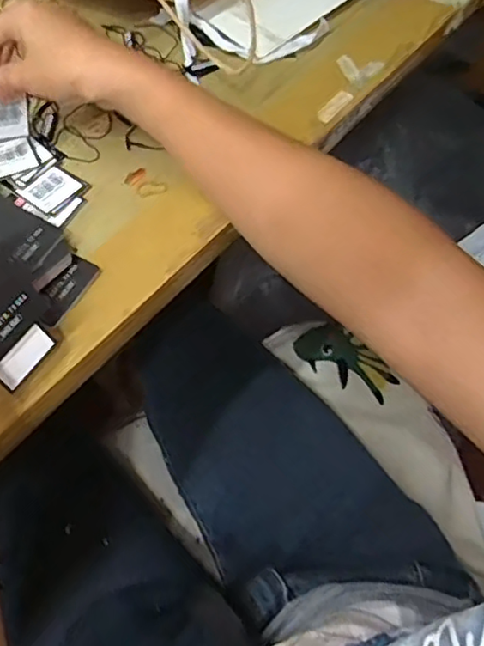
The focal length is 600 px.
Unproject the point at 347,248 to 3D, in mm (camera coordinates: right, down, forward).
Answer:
(55, -41, 322)

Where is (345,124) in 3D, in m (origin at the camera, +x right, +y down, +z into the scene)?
(0.080, -0.156, 0.463)

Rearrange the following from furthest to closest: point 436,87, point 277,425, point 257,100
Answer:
point 436,87, point 277,425, point 257,100

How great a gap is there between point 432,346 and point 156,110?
19.1 cm

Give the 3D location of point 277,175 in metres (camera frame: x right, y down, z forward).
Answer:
(0.019, -0.081, 0.324)

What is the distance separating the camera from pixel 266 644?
40.5cm

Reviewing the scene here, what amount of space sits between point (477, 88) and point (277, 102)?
0.91 m

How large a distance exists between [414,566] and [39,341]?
0.32 m

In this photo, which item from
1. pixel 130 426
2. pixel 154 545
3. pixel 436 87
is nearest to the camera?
pixel 154 545

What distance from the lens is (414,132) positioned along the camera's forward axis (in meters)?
1.09

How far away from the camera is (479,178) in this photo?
1.10 m

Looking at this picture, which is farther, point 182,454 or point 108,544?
point 182,454

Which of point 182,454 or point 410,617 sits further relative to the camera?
point 182,454

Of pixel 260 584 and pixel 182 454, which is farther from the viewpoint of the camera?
pixel 182 454

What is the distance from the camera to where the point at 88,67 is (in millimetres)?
312

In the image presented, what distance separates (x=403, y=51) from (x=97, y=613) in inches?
19.25

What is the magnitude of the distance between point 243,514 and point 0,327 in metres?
0.29

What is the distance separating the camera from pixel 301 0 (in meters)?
0.50

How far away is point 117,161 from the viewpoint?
1.371 feet

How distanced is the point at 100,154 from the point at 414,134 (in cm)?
82.2

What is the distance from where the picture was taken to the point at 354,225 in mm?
319

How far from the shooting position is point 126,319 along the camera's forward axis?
0.36 metres

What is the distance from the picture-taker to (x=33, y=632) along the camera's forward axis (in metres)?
0.45
